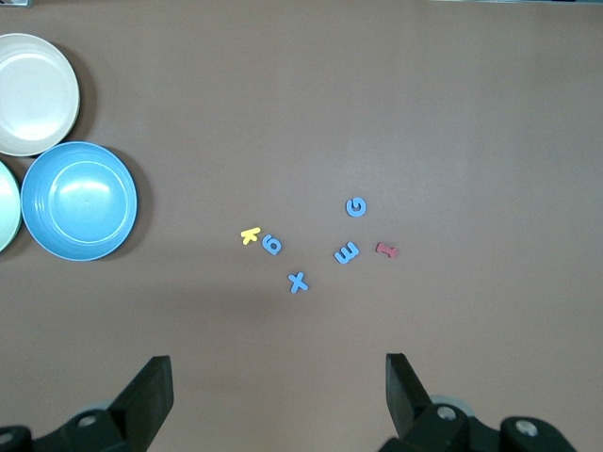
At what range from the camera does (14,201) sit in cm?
61.7

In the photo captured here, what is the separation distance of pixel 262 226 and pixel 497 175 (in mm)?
396

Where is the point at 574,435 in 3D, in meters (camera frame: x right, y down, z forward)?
(0.458, 0.352, 0.612)

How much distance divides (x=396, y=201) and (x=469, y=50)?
10.66 inches

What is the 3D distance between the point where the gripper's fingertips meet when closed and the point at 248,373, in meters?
0.511

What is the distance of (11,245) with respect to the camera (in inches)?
24.96

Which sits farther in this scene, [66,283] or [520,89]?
[66,283]

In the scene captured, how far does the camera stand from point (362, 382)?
622mm

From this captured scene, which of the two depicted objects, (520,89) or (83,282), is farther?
(83,282)

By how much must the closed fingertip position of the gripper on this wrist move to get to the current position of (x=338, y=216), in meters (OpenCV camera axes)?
(0.069, -0.079, 0.443)

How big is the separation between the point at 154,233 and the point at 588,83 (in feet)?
2.469

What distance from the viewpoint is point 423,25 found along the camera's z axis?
585 mm

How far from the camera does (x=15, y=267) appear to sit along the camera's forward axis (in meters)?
0.636

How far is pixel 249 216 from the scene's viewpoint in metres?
0.613

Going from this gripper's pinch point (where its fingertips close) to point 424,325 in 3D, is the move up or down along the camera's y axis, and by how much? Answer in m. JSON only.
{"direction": "down", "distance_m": 0.105}

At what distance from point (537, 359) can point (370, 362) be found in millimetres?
279

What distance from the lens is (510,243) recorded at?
598 mm

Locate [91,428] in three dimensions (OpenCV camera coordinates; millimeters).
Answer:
(-58, 55, 99)

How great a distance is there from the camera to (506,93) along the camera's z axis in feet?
1.920

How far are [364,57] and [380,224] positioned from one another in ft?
0.898

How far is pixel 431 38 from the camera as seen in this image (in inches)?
23.04

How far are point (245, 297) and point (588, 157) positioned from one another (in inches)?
23.93

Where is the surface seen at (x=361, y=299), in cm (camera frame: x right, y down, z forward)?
(9.7, 12.2, 61.4)

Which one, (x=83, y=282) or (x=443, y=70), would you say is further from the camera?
(x=83, y=282)

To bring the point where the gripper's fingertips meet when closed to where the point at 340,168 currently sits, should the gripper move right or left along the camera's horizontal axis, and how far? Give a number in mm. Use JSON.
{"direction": "right", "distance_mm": 72}
